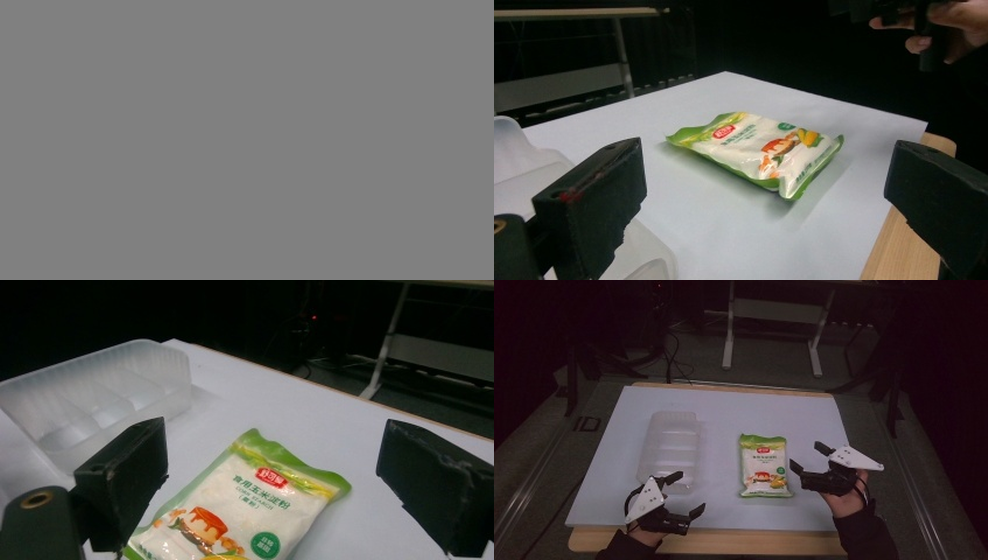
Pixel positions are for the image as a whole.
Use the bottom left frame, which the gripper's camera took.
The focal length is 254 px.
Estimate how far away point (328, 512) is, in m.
0.285
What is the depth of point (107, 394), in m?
0.386
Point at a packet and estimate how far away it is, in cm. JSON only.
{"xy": [250, 507], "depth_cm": 25.6}
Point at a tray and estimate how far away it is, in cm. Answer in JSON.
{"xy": [87, 402], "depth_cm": 42.4}
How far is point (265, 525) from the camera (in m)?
0.235
